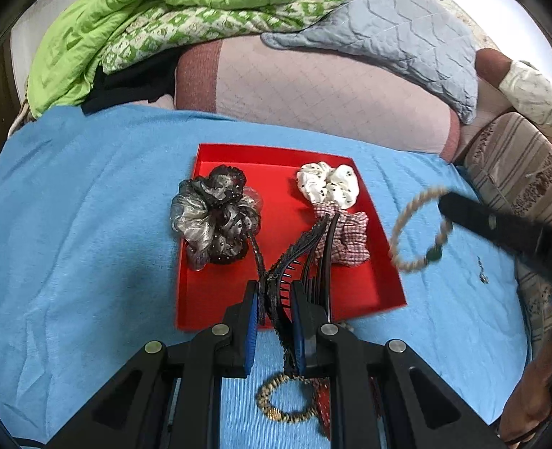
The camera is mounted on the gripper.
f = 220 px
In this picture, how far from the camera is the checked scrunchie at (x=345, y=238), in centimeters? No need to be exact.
25 cm
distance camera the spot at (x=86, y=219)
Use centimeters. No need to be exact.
21 cm
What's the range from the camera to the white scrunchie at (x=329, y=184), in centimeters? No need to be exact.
28 cm
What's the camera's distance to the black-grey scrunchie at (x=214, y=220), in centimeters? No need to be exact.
21 cm
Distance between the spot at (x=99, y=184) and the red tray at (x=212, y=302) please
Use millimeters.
240 mm
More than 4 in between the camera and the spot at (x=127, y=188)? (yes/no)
Yes
